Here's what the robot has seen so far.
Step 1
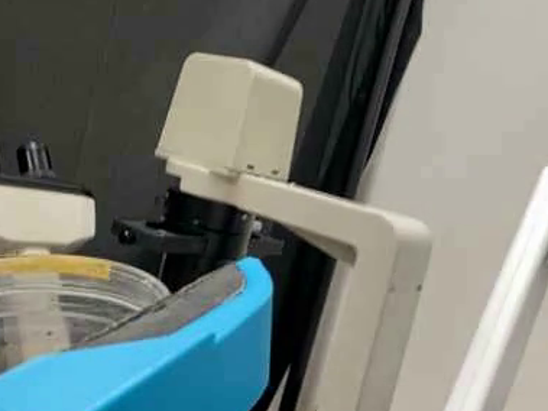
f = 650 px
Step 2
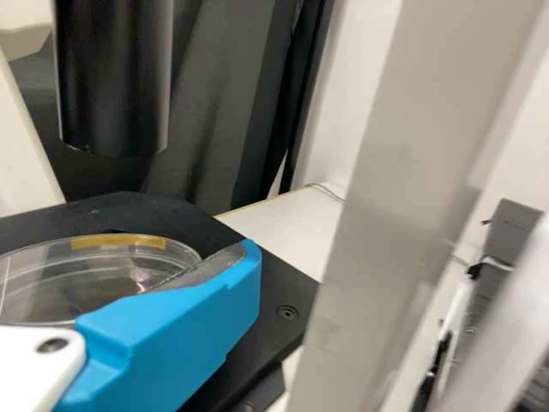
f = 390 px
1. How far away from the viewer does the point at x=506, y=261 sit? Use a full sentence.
Looking through the camera, the point at x=506, y=261 is about 39.6 cm away.
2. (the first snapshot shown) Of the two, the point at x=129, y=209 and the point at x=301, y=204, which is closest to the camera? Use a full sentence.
Looking at the point at x=129, y=209 and the point at x=301, y=204, what sits nearer the lens is the point at x=301, y=204.
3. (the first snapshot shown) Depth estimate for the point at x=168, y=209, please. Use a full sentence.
Measured from the camera, the point at x=168, y=209 is 39.9 cm away.
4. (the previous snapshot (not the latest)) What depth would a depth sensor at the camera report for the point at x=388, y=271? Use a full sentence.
Relative to the camera, the point at x=388, y=271 sits at a depth of 31.0 cm.
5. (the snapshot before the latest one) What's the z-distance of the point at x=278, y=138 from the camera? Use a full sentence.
The point at x=278, y=138 lies at roughly 38.9 cm from the camera.
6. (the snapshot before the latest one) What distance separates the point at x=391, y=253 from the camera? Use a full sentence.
The depth at the point at x=391, y=253 is 30.9 cm.
